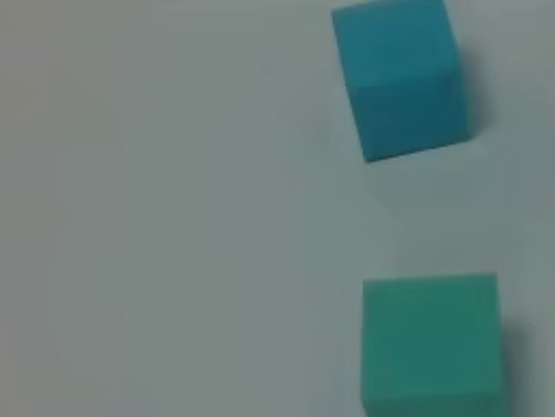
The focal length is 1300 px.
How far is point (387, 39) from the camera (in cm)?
45.1
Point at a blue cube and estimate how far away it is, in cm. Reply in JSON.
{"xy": [398, 70], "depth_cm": 44.1}
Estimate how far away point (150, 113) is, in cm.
50.6
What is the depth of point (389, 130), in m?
0.46
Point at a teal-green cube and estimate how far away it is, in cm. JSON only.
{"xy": [439, 366], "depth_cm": 37.2}
